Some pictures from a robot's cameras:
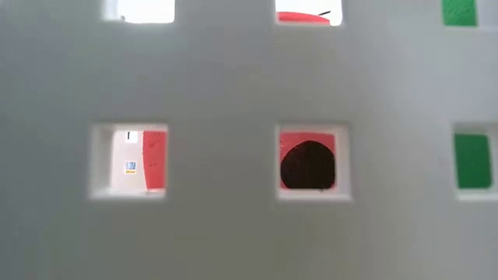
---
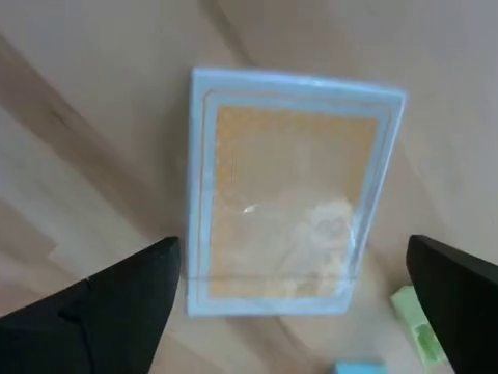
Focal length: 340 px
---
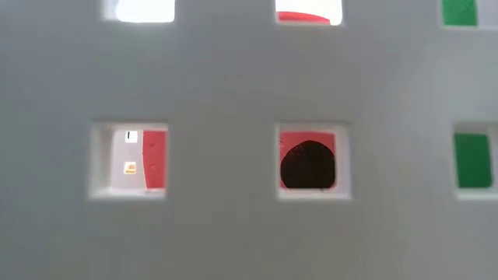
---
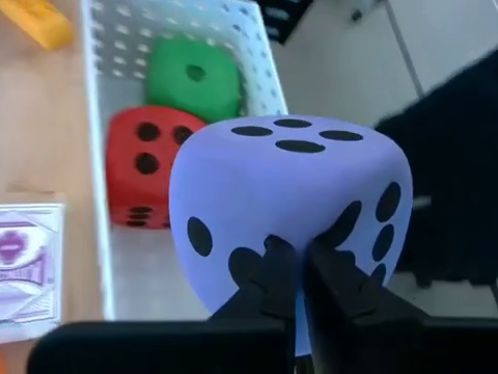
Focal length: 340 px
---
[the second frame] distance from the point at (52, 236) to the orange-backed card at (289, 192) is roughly 9 cm
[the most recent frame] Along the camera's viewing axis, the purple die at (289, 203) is 9 cm out.
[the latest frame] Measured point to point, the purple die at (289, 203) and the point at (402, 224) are 6 cm apart.
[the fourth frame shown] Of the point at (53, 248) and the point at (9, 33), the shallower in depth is the point at (53, 248).
